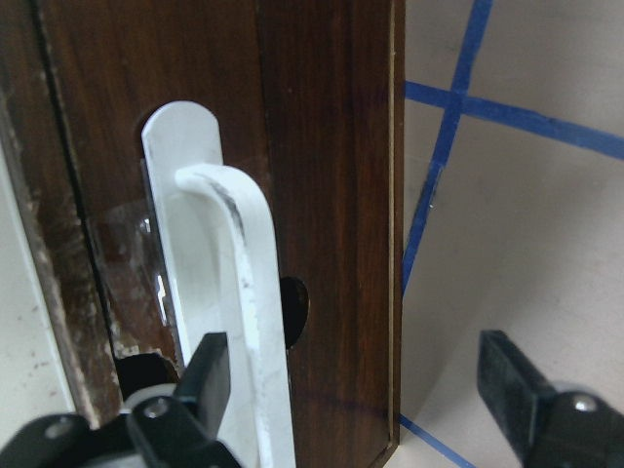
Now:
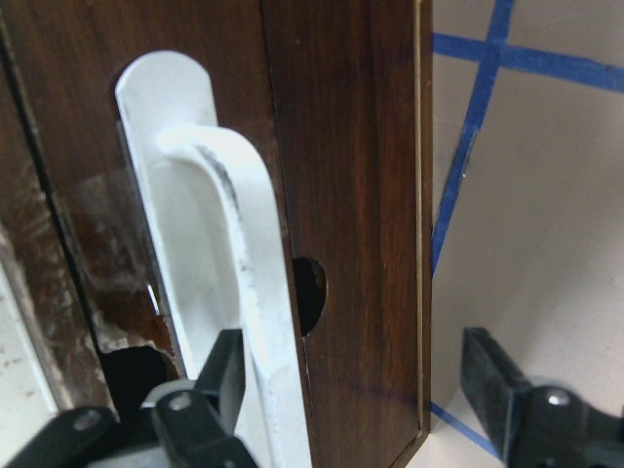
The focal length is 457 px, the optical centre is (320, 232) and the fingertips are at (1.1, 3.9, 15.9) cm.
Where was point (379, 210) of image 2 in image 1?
[356, 235]
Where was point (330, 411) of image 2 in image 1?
[308, 419]
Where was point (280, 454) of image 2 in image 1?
[269, 452]
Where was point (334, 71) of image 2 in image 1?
[320, 114]
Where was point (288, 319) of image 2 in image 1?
[281, 330]
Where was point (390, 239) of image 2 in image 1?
[365, 262]
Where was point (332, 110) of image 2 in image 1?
[318, 148]
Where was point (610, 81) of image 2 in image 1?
[553, 131]
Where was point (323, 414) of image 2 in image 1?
[302, 422]
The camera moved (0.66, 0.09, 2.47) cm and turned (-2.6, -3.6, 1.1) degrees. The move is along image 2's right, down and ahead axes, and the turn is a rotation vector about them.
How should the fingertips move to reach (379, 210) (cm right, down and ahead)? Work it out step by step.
Same point in image 1: (356, 235)
Lens distortion: small
Without the rotation = (356, 235) rotated by (2.6, 3.6, -1.1) degrees = (385, 213)
Disparity in x = 385 - 379 = 6 px, too small to triangulate
Depth ≈ 23.2 cm
Right of the camera = (x - centre x) * depth / focal length = (379 - 320) * 23.2 / 457 = 3.0 cm
Down from the camera = (y - centre y) * depth / focal length = (210 - 232) * 23.2 / 457 = -1.1 cm
From the fingertips = (right, down, depth) - fingertips = (3.0, -1.1, 23.2) - (1.1, 3.9, 15.9) = (1.9, -5.0, 7.3) cm
If I closed now, would that point be between the fingertips? no
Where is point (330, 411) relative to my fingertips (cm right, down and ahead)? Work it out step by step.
Same point in image 1: (308, 419)
Lens distortion: small
Without the rotation = (308, 419) rotated by (2.6, 3.6, -1.1) degrees = (340, 395)
Disparity in y = 395 - 411 = -16 px
Pixels from centre = 395 - 232 = 163 px
Depth = (focal length * move down - pixels from centre * move ahead) / disparity = (457 * 0.09 - 163 * 2.47) / (-16) = (41.13 - 402.61) / (-16) = -361.48 / (-16) = 22.6 cm
Right of the camera = (x - centre x) * depth / focal length = (330 - 320) * 22.6 / 457 = 0.5 cm
Down from the camera = (y - centre y) * depth / focal length = (411 - 232) * 22.6 / 457 = 8.9 cm
From the fingertips = (right, down, depth) - fingertips = (0.5, 8.9, 22.6) - (1.1, 3.9, 15.9) = (-0.6, 5.0, 6.7) cm
If I closed now, would that point be between the fingertips? no
